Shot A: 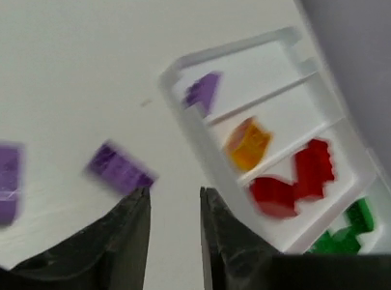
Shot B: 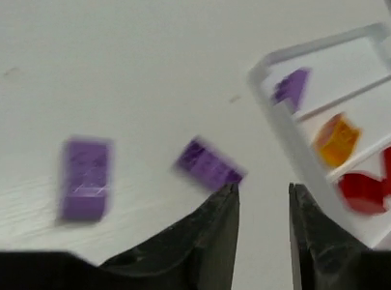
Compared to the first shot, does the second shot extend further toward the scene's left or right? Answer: left
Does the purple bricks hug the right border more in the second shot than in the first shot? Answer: yes
